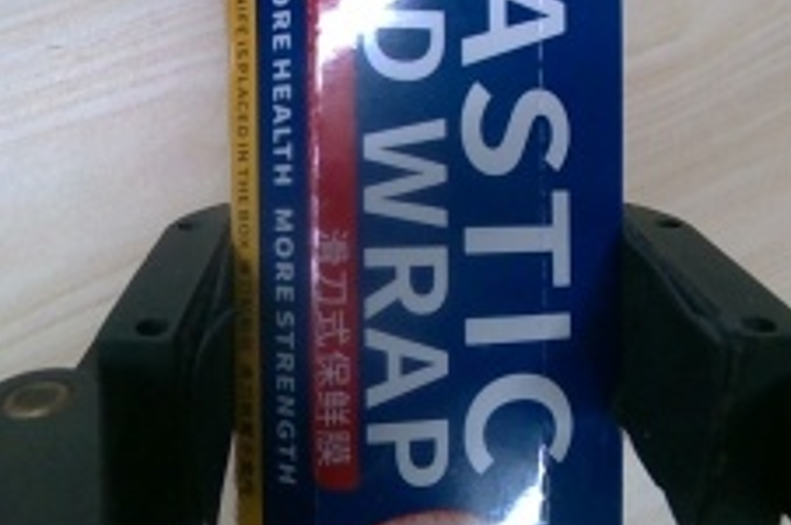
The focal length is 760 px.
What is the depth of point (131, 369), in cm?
6.9
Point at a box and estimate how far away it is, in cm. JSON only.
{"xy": [425, 12], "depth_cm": 8.2}
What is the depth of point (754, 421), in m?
0.070
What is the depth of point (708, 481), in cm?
7.2
